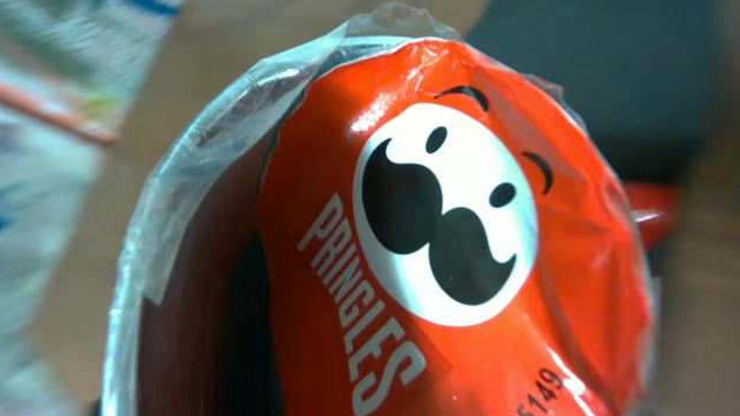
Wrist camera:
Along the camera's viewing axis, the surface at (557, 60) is 34.9 cm out.
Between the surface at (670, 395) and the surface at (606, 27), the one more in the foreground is the surface at (670, 395).
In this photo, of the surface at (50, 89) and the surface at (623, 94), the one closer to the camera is the surface at (623, 94).
